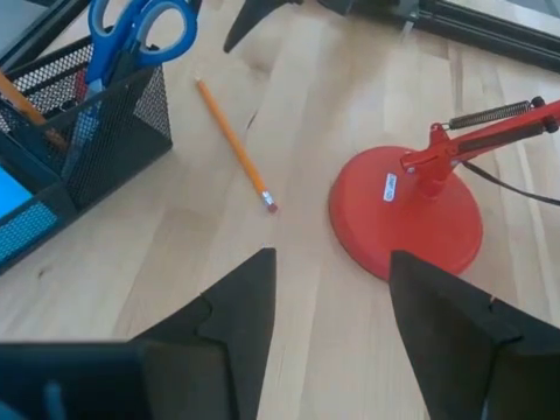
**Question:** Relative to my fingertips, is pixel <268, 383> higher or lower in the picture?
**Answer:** Lower.

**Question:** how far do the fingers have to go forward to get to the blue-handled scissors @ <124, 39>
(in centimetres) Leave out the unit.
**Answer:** 20.1

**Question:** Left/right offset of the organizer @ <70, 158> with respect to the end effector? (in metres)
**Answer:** left: 0.175

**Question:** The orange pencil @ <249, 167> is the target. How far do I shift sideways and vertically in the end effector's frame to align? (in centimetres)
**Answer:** left: 6.2 / down: 3.2

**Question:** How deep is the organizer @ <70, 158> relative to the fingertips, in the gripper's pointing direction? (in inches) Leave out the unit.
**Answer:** 6.7

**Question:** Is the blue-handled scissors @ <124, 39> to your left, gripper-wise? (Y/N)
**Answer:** Y.

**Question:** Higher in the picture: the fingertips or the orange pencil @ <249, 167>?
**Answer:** The orange pencil @ <249, 167>.

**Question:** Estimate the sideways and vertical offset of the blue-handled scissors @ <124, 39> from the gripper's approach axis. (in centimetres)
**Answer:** left: 13.8 / up: 7.6

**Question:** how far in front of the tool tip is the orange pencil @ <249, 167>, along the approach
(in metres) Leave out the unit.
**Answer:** 0.260

